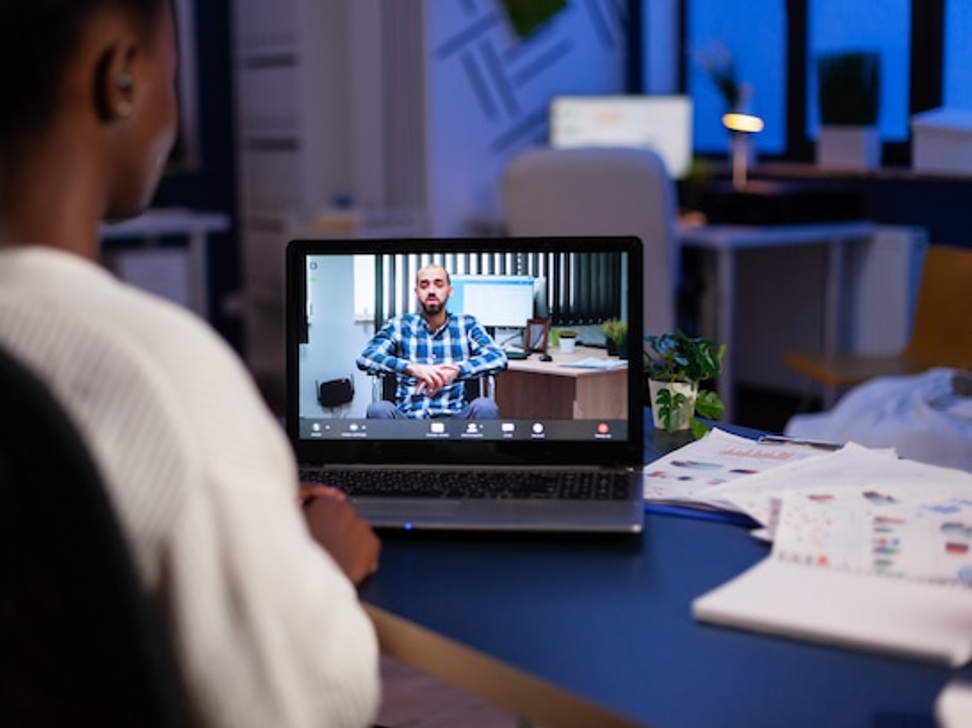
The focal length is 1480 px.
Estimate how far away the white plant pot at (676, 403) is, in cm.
186.2
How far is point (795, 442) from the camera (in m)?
1.769
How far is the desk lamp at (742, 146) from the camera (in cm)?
511.1
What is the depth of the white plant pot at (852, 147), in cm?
473.4
